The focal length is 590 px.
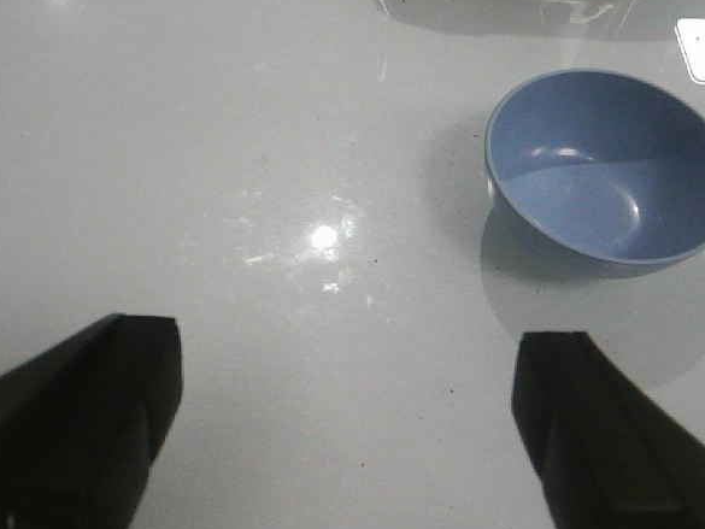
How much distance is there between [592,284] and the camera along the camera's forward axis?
0.351m

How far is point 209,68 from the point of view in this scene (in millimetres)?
434

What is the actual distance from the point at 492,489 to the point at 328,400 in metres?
0.091

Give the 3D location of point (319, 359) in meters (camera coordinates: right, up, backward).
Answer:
(-0.018, -0.052, -0.327)

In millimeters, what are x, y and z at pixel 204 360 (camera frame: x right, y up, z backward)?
(-80, -52, -325)

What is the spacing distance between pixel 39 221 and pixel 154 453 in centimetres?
32.2

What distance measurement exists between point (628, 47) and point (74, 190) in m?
0.416

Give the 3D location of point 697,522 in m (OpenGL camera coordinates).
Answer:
(0.039, -0.029, -0.069)

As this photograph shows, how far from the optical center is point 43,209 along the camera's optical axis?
0.373 meters

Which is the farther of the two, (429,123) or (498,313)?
(429,123)

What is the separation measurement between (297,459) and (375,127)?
224 millimetres

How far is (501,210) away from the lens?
329 millimetres

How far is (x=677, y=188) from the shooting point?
352 mm

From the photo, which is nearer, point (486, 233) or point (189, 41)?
point (486, 233)

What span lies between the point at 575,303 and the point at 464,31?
0.238 metres

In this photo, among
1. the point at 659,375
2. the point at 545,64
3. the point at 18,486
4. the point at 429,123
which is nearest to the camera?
the point at 18,486

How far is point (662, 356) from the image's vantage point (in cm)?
33.0

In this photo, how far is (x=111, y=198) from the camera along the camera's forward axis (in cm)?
37.7

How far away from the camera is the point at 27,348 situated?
1.079 feet

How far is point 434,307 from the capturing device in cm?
34.2

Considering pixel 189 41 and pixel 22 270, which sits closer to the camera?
pixel 22 270

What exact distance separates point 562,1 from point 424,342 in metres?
0.326

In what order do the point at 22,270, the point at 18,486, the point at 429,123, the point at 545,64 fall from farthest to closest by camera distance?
1. the point at 545,64
2. the point at 429,123
3. the point at 22,270
4. the point at 18,486
